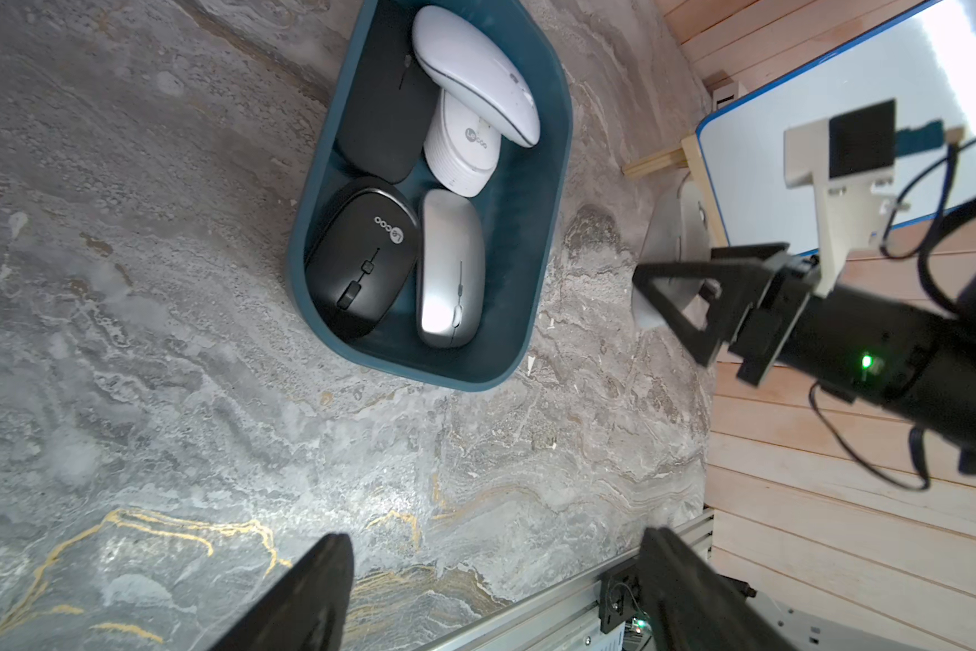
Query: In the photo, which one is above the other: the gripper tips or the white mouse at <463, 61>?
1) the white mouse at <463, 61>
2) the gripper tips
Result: 1)
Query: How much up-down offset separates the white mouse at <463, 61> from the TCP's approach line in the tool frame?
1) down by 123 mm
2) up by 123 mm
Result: 2)
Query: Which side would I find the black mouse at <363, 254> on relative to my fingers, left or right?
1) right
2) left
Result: 2)
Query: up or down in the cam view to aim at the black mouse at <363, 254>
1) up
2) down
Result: 1)
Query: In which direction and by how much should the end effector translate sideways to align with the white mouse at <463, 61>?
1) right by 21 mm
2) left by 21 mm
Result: 2)
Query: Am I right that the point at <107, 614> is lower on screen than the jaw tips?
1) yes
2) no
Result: 1)
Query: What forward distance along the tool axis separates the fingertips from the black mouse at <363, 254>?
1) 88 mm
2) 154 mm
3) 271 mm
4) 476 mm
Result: 2)
